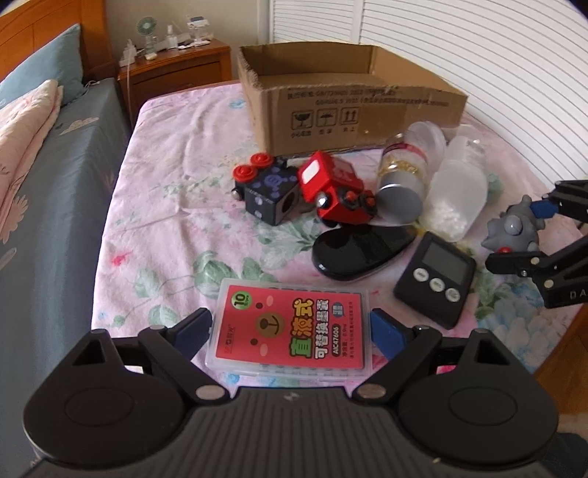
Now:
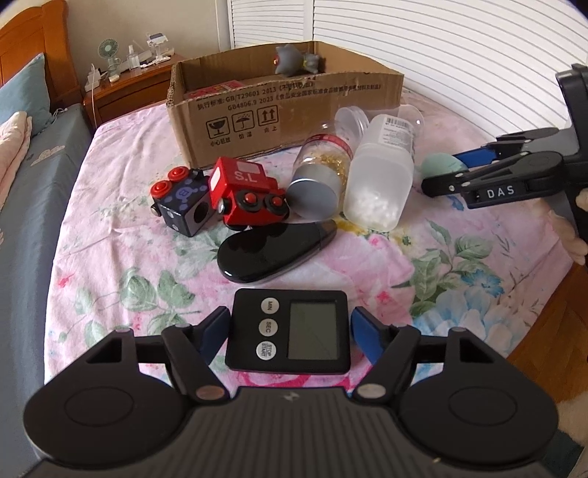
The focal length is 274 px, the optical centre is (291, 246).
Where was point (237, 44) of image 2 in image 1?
[277, 36]
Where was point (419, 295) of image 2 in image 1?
[482, 300]
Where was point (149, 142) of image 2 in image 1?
[210, 123]
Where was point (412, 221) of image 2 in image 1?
[474, 235]
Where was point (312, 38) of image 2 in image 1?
[360, 40]
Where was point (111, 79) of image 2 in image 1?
[148, 57]
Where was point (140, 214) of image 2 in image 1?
[212, 196]
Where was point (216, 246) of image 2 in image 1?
[302, 238]
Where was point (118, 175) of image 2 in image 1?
[178, 152]
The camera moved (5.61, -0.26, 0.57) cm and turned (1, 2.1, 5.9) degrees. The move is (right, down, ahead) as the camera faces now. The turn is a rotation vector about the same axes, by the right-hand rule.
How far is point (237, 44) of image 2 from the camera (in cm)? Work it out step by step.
In image 1: (277, 36)
Lens distortion: too large to triangulate
Depth ≈ 114.4 cm
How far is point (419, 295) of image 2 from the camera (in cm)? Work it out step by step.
In image 1: (482, 300)
Lens distortion: too large to triangulate
Depth ≈ 16.7 cm
